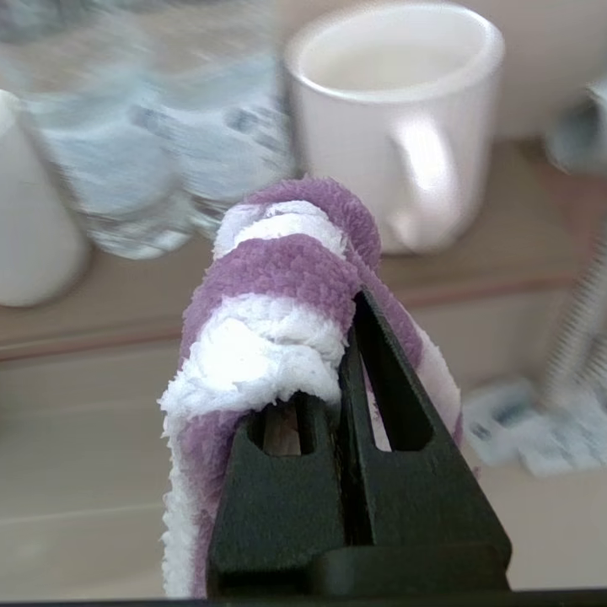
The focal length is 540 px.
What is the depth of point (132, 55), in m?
0.230
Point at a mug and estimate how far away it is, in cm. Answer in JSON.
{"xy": [394, 64], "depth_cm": 25.0}
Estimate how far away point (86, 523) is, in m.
0.492
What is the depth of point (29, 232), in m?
0.266
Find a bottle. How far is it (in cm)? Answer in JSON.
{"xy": [217, 77], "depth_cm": 22.7}
